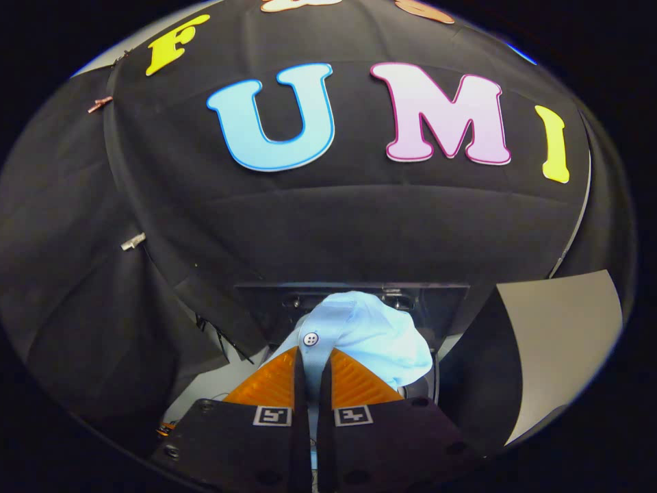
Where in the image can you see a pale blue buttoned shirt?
(368, 335)

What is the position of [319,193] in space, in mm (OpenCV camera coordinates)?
(-24, -163, 574)

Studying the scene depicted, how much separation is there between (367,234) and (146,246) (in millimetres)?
882

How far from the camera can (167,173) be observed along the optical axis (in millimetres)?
562

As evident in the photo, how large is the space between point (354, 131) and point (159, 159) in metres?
0.647

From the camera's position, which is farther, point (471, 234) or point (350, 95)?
point (471, 234)

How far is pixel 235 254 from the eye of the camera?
74.0 cm

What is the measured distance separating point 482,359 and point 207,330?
1227 mm

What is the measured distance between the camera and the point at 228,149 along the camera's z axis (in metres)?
0.514

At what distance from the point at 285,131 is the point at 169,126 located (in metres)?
0.410

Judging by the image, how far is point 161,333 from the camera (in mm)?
739

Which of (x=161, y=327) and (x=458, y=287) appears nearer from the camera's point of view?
(x=458, y=287)

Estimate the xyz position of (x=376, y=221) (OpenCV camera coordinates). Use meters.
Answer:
(0.134, -0.079, 0.598)

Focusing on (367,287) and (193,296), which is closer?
(367,287)

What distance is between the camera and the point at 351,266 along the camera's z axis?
2.295ft

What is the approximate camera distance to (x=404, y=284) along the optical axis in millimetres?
305

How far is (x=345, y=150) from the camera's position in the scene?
0.496 m

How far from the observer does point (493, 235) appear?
559 millimetres
